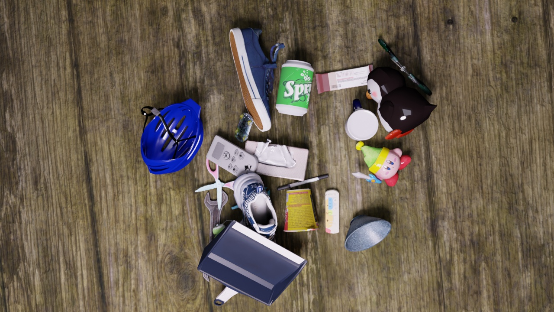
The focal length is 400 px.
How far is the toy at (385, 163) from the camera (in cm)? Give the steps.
Opposite edges: (355, 148), (411, 159)
Real size across the line of sight ~ 15.4 cm
Apparent size = sqrt((411 - 355)**2 + (159 - 148)**2) = 57 px
Depth = focal length * real size / apparent size = 400 * 15.4 / 57 = 108.1 cm
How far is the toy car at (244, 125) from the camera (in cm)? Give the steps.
Opposite edges: (248, 113), (240, 141)
Real size across the line of sight ~ 8.2 cm
Apparent size = sqrt((248 - 240)**2 + (141 - 113)**2) = 29 px
Depth = focal length * real size / apparent size = 400 * 8.2 / 29 = 113.1 cm
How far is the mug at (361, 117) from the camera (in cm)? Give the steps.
Opposite edges: (358, 98), (358, 141)
Real size across the line of sight ~ 11.3 cm
Apparent size = 141 - 98 = 43 px
Depth = focal length * real size / apparent size = 400 * 11.3 / 43 = 105.1 cm
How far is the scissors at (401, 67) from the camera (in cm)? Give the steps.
Opposite edges: (377, 39), (429, 95)
Real size across the line of sight ~ 20.1 cm
Apparent size = sqrt((429 - 377)**2 + (95 - 39)**2) = 76 px
Depth = focal length * real size / apparent size = 400 * 20.1 / 76 = 105.8 cm
